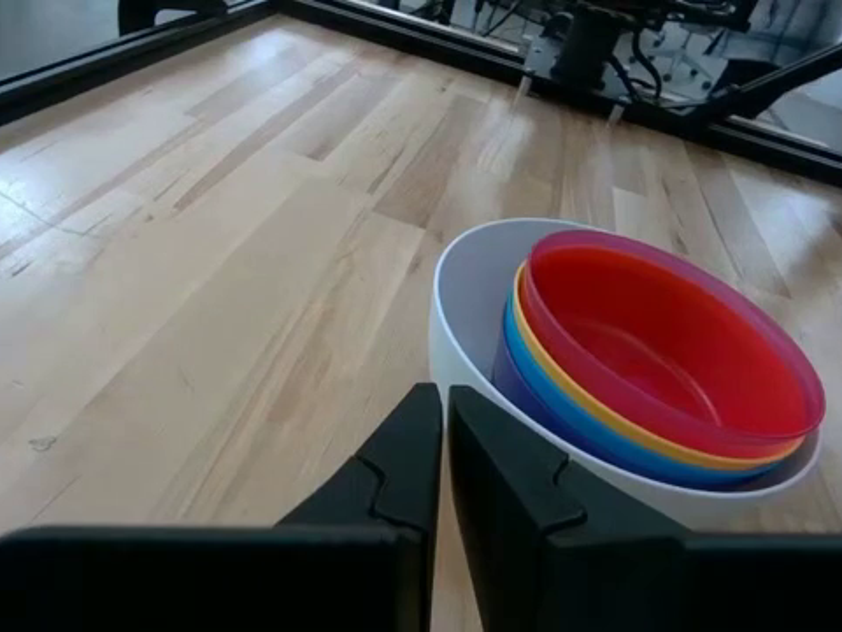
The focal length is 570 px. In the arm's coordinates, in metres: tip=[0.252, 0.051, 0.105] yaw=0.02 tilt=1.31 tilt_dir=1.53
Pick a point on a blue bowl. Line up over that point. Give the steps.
Blue bowl: pixel (563, 418)
Going straight down, the gripper lands: below the picture
Error right in the picture ≈ 0.058 m
Error up in the picture ≈ 0.059 m
Picture right, in the arm's axes = (cos(yaw), sin(yaw)) = (cos(0.02), sin(0.02)) = (1.000, 0.020)
Picture up, in the arm's axes = (-sin(yaw), cos(yaw)) = (-0.020, 1.000)
Move = error right × picture right + error up × picture up = 0.058 × (1.000, 0.020) + 0.059 × (-0.020, 1.000) = (0.057, 0.060) m
Goal = tip + move = (0.252, 0.051) + (0.057, 0.060) = (0.309, 0.111) m
Length of the move = √(0.057² + 0.060²) = 0.083 m
Lined up to begin with (within 0.02 m)? 0.083 ≥ 0.02, so no
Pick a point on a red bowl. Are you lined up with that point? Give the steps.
Red bowl: pixel (669, 348)
Going straight down, the gripper lands: below the picture
Error right in the picture ≈ 0.136 m
Error up in the picture ≈ 0.133 m
Picture right, in the arm's axes = (cos(yaw), sin(yaw)) = (cos(0.02), sin(0.02)) = (1.000, 0.020)
Picture up, in the arm's axes = (-sin(yaw), cos(yaw)) = (-0.020, 1.000)
Move = error right × picture right + error up × picture up = 0.136 × (1.000, 0.020) + 0.133 × (-0.020, 1.000) = (0.133, 0.136) m
Goal = tip + move = (0.252, 0.051) + (0.133, 0.136) = (0.385, 0.187) m
Length of the move = √(0.133² + 0.136²) = 0.190 m
Lined up (within 0.02 m)? 0.190 ≥ 0.02, so no
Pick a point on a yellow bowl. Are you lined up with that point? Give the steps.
Yellow bowl: pixel (623, 427)
Going straight down, the gripper lands: below the picture
Error right in the picture ≈ 0.074 m
Error up in the picture ≈ 0.052 m
Picture right, in the arm's axes = (cos(yaw), sin(yaw)) = (cos(0.02), sin(0.02)) = (1.000, 0.020)
Picture up, in the arm's axes = (-sin(yaw), cos(yaw)) = (-0.020, 1.000)
Move = error right × picture right + error up × picture up = 0.074 × (1.000, 0.020) + 0.052 × (-0.020, 1.000) = (0.073, 0.053) m
Goal = tip + move = (0.252, 0.051) + (0.073, 0.053) = (0.325, 0.104) m
Length of the move = √(0.073² + 0.053²) = 0.090 m
Lined up (within 0.02 m)? 0.090 ≥ 0.02, so no
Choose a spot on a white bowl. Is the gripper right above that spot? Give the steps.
White bowl: pixel (483, 257)
Going straight down, the gripper lands: below the picture
Error right in the picture ≈ 0.041 m
Error up in the picture ≈ 0.155 m
Picture right, in the arm's axes = (cos(yaw), sin(yaw)) = (cos(0.02), sin(0.02)) = (1.000, 0.020)
Picture up, in the arm's axes = (-sin(yaw), cos(yaw)) = (-0.020, 1.000)
Move = error right × picture right + error up × picture up = 0.041 × (1.000, 0.020) + 0.155 × (-0.020, 1.000) = (0.038, 0.156) m
Goal = tip + move = (0.252, 0.051) + (0.038, 0.156) = (0.290, 0.207) m
Length of the move = √(0.038² + 0.156²) = 0.161 m
Lined up (within 0.02 m)? 0.161 ≥ 0.02, so no
